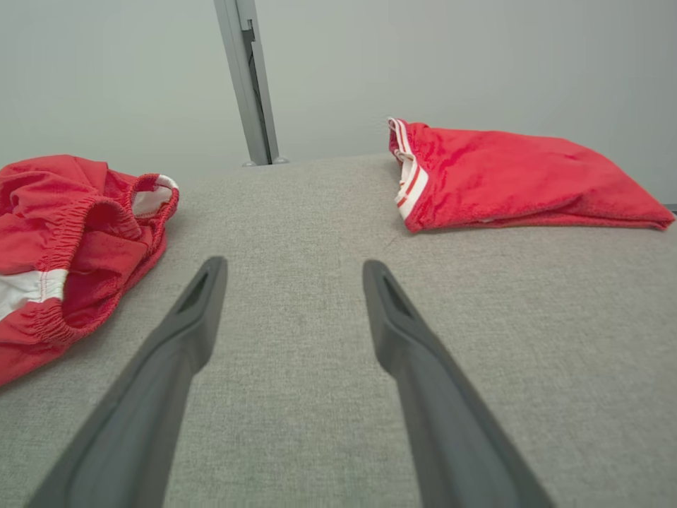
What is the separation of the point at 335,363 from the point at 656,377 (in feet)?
0.58

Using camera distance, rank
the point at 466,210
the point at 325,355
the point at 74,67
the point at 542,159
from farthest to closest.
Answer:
the point at 74,67, the point at 542,159, the point at 466,210, the point at 325,355

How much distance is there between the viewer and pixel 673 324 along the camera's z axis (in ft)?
0.76

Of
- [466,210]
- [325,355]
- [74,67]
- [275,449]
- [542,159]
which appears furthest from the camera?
[74,67]

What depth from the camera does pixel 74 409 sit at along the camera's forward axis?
18.8cm

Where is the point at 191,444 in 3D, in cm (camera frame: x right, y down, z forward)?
(-7.8, 10.1, 17.6)

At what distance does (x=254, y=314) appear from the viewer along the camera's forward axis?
9.29 inches

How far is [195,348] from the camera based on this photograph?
0.08 metres

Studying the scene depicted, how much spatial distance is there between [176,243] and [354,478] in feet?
0.77

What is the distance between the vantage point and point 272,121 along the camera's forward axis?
27.46 inches

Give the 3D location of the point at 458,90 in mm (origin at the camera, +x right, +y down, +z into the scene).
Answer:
(221, -306, 675)

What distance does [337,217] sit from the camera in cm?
32.3

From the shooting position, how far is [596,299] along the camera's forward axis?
9.72 inches

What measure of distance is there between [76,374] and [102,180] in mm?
152

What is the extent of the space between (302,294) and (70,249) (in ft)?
0.51

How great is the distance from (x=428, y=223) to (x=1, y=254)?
30.4 centimetres

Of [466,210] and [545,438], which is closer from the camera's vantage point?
[545,438]

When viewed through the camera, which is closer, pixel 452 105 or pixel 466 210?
pixel 466 210

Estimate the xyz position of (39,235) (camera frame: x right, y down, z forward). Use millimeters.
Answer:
(-201, -12, 209)

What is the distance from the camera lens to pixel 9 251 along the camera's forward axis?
0.20 metres

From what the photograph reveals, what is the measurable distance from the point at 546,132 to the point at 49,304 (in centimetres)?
84.4

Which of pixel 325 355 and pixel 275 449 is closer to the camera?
pixel 275 449

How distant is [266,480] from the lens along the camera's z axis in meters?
0.17
